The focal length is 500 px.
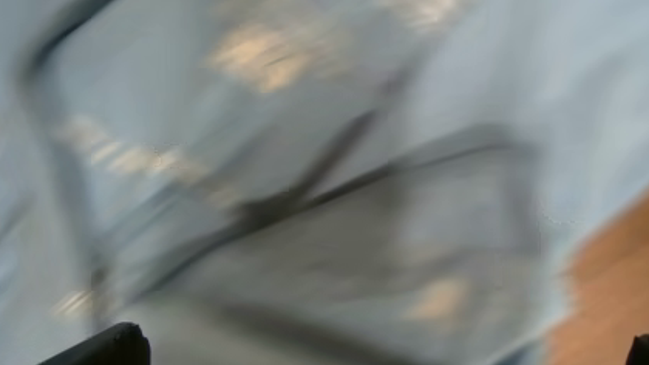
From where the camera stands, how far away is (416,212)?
8.97 inches

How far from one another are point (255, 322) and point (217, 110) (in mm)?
100

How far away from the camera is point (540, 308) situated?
236 mm

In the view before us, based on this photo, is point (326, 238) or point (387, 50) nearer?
point (387, 50)

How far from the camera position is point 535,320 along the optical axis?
0.779 ft

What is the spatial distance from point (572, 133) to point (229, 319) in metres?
0.181

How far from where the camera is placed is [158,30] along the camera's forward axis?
0.216 meters

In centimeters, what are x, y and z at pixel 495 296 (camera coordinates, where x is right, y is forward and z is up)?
(8.3, 23.5, -5.5)

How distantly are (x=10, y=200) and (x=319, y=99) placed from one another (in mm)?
141

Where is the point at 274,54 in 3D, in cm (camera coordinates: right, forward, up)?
(-2.1, 21.6, 5.4)

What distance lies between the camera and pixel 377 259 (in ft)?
0.767

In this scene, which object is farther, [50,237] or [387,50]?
[50,237]

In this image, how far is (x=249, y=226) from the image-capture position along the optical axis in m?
0.233

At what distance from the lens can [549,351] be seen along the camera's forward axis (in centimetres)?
24.1

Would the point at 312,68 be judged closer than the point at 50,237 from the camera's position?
Yes

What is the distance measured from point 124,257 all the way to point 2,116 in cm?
7.7

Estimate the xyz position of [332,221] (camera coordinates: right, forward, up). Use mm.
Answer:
(5, 231, -18)

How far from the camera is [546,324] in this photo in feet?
0.780

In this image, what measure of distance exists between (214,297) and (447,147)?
0.128 m

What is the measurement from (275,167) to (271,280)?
5.3cm

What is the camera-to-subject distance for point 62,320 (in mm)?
247
